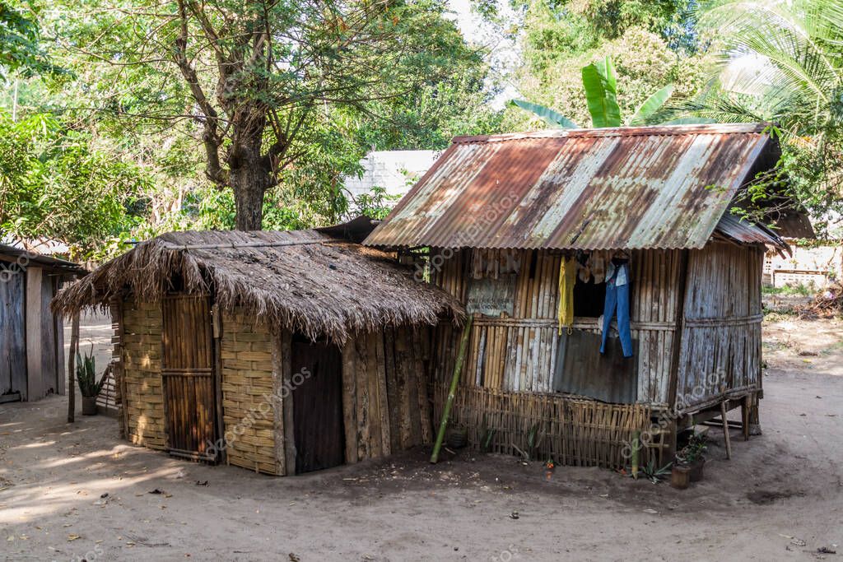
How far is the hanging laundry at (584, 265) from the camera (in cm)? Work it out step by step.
Edge pixels: (583, 251), (584, 283)
Real size ~ 37.8 cm
Size in the image = sqrt((584 - 583)**2 + (283 - 251)**2) = 32 px
Focal length ~ 780 px
Distance = focal length * real size / size in the image = 780 * 37.8 / 32 = 921.4 cm
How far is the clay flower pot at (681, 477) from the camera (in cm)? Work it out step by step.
Edge pixels: (680, 464), (680, 489)
Real size ~ 27.4 cm
Size in the image = 489 - 464 = 25 px
Distance = focal length * real size / size in the image = 780 * 27.4 / 25 = 854.9 cm
